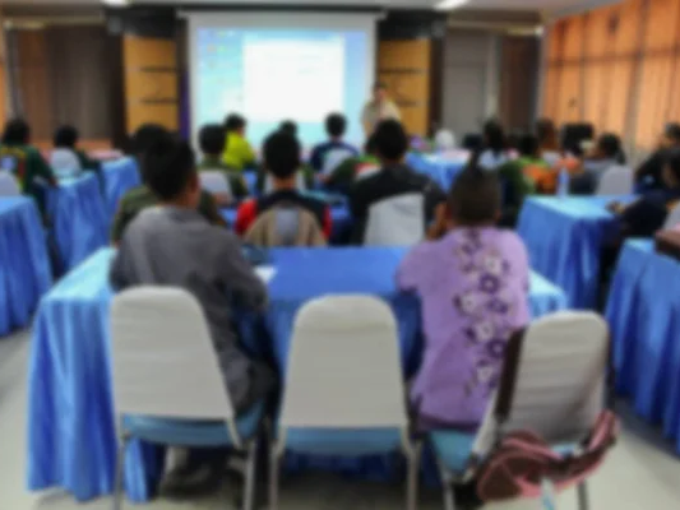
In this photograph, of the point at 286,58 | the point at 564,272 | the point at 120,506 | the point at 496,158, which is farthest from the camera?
the point at 286,58

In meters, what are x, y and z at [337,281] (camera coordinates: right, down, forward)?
(-0.01, 0.09, 2.12)

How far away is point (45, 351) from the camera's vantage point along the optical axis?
79.9 inches

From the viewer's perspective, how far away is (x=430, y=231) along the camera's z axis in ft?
7.13

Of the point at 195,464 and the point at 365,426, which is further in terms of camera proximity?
the point at 195,464

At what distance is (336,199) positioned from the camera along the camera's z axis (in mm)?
3702

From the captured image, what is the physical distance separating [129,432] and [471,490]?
1114 millimetres

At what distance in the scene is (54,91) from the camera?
10.6 metres

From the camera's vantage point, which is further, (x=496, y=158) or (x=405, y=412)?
(x=496, y=158)

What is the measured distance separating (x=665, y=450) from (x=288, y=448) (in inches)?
65.6

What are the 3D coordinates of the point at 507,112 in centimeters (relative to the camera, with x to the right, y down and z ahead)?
(299, -255, 1152)

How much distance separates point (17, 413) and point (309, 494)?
1417 mm

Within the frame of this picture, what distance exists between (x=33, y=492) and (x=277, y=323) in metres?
1.09

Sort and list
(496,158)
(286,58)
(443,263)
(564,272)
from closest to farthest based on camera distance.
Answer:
(443,263) → (564,272) → (496,158) → (286,58)

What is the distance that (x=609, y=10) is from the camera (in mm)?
8782

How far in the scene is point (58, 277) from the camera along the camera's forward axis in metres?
4.71

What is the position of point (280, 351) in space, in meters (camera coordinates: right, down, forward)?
(-0.19, 0.31, 2.05)

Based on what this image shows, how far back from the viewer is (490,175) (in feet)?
5.89

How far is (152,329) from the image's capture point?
1.65 metres

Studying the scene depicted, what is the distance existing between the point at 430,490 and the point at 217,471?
0.76m

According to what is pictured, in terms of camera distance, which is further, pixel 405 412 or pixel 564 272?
pixel 564 272

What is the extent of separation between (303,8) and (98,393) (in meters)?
8.00

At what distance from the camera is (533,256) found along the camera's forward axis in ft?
13.9
